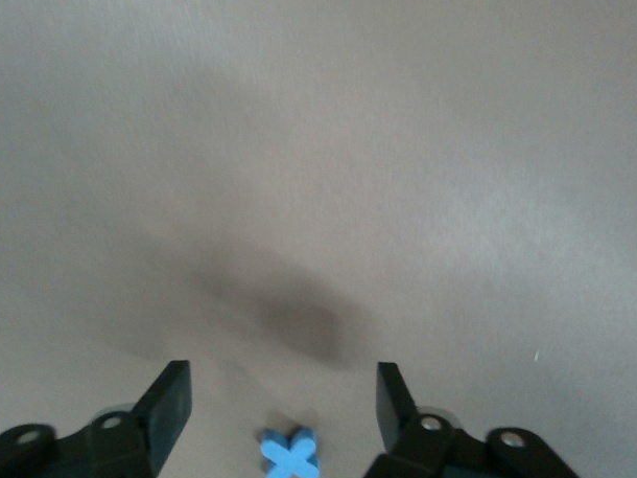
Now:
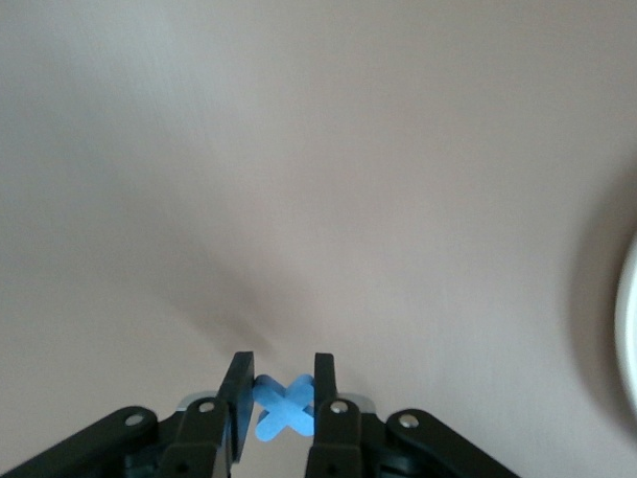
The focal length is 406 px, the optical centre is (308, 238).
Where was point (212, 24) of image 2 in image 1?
out of view
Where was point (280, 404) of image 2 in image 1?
moved
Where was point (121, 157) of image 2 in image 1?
out of view
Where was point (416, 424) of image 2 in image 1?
on the gripper
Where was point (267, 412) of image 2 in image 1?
moved
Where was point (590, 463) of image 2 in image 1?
out of view
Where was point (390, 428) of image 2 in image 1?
on the gripper
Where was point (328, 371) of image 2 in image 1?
on the gripper
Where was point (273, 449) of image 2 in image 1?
[254, 141]
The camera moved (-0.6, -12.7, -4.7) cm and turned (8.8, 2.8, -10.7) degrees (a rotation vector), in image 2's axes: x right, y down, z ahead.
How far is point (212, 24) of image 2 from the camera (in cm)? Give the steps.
Match in image 1: out of view, so can't triangulate
Depth by eye ≈ 20.0 cm
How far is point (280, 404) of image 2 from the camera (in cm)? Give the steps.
Match in image 1: it moved, so can't triangulate
Depth by eye ≈ 15.2 cm
